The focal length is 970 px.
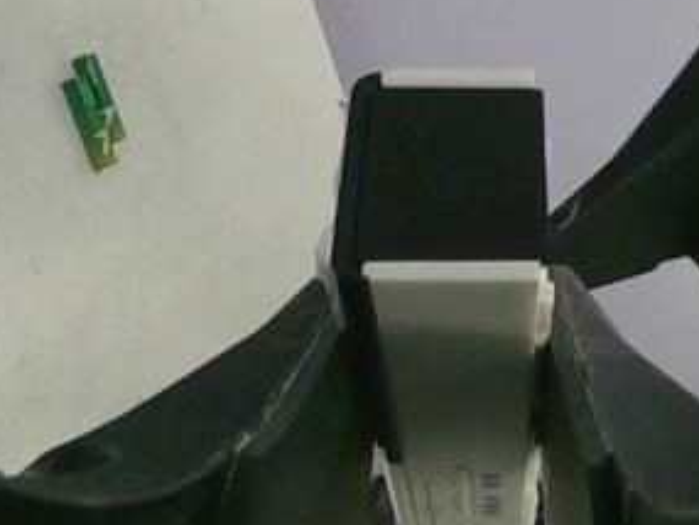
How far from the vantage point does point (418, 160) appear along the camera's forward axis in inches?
4.18

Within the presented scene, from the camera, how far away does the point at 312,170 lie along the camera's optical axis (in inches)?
26.99

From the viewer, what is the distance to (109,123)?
1.523 feet

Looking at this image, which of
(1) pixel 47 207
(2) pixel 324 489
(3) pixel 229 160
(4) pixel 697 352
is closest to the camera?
(2) pixel 324 489

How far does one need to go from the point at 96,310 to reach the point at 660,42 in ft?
1.57

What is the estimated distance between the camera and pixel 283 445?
0.08 m

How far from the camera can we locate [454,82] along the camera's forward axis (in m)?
0.11

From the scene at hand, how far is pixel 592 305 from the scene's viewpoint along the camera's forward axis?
0.387 ft

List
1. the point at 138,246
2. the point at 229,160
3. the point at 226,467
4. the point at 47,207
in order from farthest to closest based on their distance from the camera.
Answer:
the point at 229,160 > the point at 138,246 > the point at 47,207 > the point at 226,467

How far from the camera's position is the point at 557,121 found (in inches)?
29.80

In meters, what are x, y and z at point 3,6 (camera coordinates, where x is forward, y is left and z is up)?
(0.428, 0.147, 0.111)

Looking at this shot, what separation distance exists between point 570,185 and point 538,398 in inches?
26.40

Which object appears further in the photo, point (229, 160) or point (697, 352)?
point (697, 352)

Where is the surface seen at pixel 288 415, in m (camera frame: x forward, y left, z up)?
(0.089, 0.005, -0.013)

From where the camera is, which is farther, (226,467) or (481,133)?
(481,133)

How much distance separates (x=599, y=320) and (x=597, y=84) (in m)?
0.66

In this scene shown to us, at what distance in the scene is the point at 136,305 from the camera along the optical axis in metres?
0.47

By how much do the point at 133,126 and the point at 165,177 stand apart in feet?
0.10

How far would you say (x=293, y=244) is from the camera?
63.2 centimetres

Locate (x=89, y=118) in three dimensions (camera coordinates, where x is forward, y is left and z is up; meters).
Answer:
(0.454, 0.116, 0.066)

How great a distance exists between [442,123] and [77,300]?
13.76 inches

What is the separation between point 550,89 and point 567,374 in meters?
0.68
